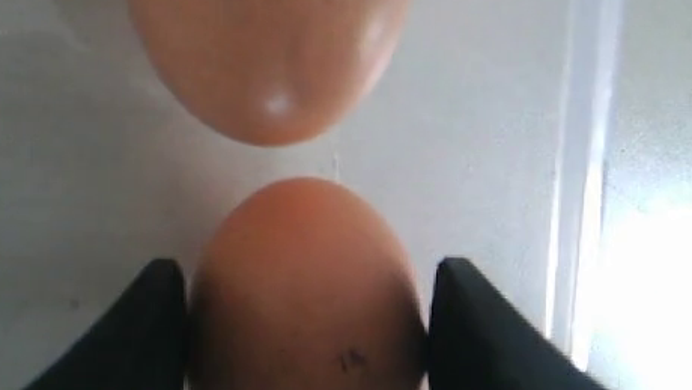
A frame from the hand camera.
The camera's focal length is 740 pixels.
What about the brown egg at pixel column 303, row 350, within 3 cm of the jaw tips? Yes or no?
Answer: Yes
